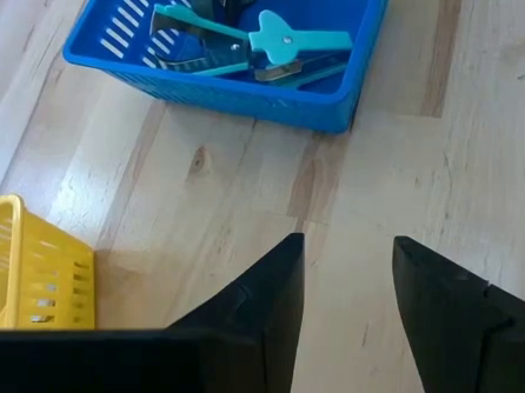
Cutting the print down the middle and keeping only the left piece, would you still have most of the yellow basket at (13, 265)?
Yes

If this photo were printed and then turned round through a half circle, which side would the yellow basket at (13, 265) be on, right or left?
Right

